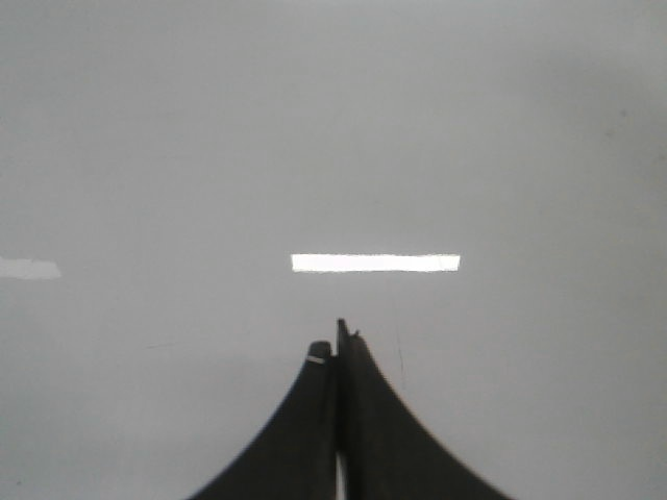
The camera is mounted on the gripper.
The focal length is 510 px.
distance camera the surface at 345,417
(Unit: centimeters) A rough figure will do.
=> 9 centimeters
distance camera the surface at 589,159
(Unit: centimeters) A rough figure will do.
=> 38 centimeters
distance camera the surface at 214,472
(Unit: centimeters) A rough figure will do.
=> 36 centimeters
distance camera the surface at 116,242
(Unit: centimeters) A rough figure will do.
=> 38 centimeters
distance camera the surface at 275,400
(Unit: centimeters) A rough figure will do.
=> 37 centimeters
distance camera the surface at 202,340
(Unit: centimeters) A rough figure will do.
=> 37 centimeters
